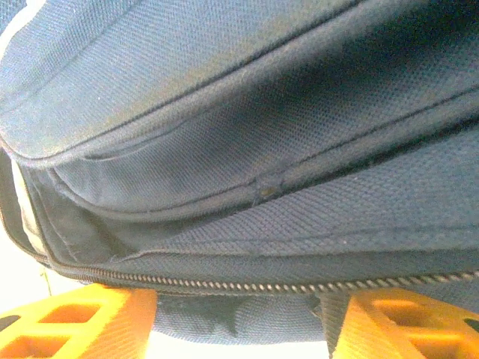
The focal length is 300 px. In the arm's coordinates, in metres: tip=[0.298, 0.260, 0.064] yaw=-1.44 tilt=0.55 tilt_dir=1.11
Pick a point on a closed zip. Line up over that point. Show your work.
Closed zip: pixel (247, 286)
Spot straight below the gripper: (239, 283)
Offset right in the picture: about 0.012 m
Offset up in the picture: about 0.012 m
Picture right, in the arm's axes = (cos(yaw), sin(yaw)) = (cos(-1.44), sin(-1.44)) = (0.130, -0.991)
Picture up, in the arm's axes = (-sin(yaw), cos(yaw)) = (0.991, 0.130)
Move = offset right * picture right + offset up * picture up = 0.012 * (0.130, -0.991) + 0.012 * (0.991, 0.130) = (0.013, -0.010) m
New position = tip + move = (0.298, 0.260) + (0.013, -0.010) = (0.311, 0.250) m
Distance to move = sqrt(0.013^2 + (-0.010)^2) = 0.016 m
Already lined up (within 0.02 m)? 0.016 < 0.02, so yes
